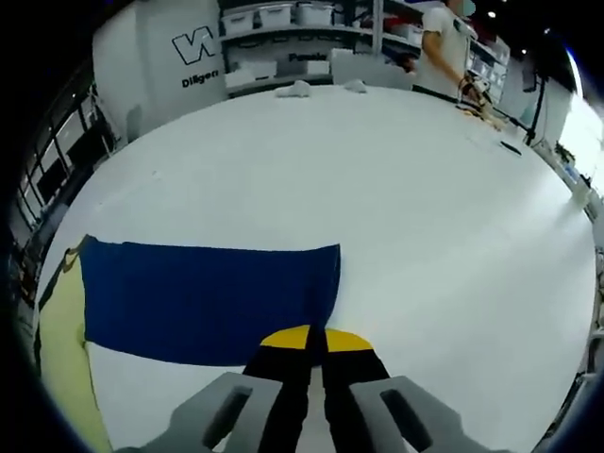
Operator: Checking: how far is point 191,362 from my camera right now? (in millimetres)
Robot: About 108 millimetres.
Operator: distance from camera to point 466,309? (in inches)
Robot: About 4.9 inches.
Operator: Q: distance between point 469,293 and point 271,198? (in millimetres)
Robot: About 225 millimetres.
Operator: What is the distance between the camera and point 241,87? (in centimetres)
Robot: About 133.2 centimetres.
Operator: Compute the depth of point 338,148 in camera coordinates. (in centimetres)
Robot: About 28.5 centimetres.
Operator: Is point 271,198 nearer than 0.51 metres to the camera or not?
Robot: Yes.
